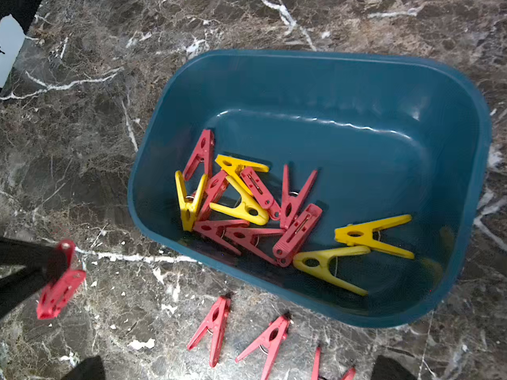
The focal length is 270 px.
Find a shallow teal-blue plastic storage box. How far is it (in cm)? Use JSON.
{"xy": [385, 122], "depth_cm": 22.7}
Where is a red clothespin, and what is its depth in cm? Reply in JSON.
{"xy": [270, 339], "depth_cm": 22.3}
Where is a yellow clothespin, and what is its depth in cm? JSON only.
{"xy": [321, 257], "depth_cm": 21.6}
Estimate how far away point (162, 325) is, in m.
0.272
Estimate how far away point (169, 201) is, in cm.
27.8
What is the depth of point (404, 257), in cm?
20.2
